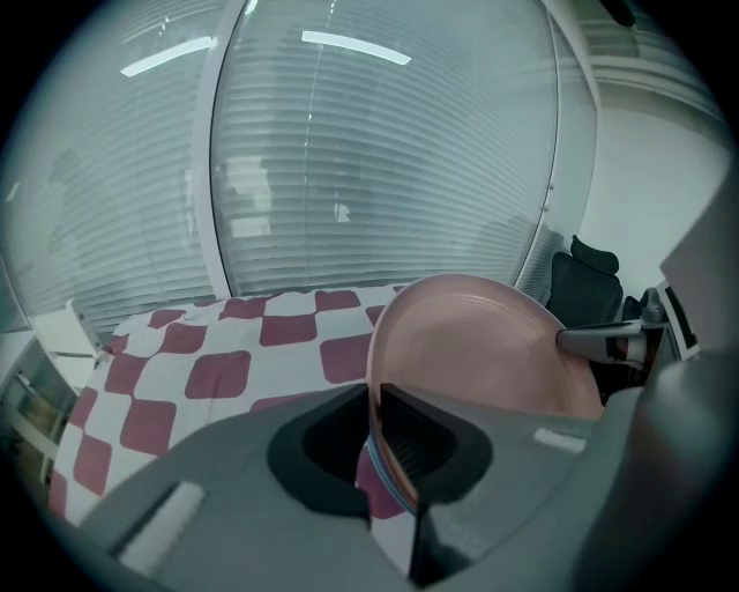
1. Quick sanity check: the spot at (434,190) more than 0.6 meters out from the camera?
nope
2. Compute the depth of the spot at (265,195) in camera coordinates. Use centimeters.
24.5
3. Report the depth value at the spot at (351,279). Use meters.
0.400
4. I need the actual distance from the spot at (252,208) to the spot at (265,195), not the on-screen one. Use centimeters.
3.1
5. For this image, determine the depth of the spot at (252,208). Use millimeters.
246
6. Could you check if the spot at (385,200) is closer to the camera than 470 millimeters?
yep
